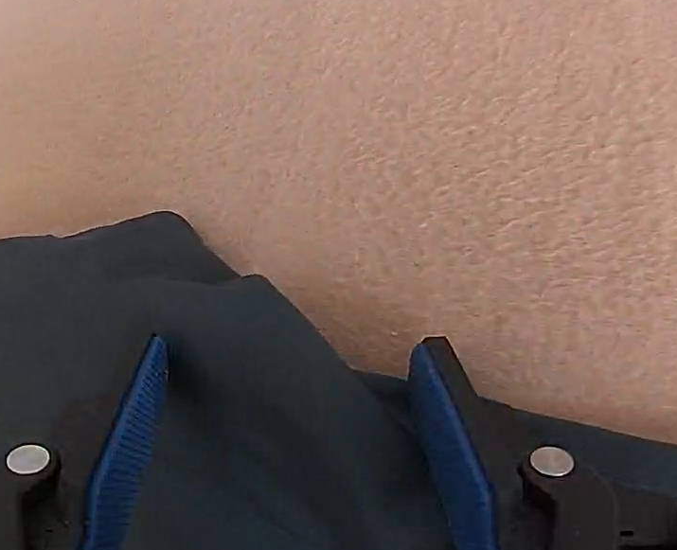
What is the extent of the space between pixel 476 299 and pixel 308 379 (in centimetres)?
4.0

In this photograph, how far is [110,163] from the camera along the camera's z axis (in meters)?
0.195

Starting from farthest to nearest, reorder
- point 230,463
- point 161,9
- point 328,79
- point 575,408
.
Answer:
point 161,9 → point 328,79 → point 230,463 → point 575,408

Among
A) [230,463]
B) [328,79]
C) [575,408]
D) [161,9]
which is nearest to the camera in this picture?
[575,408]

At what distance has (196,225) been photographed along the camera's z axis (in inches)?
6.62

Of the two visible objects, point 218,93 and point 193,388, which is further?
point 218,93

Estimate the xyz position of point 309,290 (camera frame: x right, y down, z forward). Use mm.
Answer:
(-7, 4, 145)

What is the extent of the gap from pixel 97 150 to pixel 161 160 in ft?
0.126

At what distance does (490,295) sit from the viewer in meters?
0.125

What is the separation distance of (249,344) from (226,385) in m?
0.012

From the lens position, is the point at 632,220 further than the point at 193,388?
No

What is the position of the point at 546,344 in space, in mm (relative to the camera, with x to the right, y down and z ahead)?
(43, 15, 117)

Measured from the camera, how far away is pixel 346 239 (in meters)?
0.144

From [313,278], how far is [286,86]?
60mm

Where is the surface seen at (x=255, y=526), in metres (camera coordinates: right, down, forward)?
(-0.018, 0.059, 0.127)

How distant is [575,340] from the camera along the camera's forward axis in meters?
0.114

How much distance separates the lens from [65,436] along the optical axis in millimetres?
82

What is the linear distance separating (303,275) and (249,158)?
41 millimetres

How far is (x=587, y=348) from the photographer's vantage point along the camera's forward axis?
0.369 feet

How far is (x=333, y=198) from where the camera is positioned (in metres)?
0.149

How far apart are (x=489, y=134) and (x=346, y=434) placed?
7.6 cm

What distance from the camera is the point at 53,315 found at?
183mm
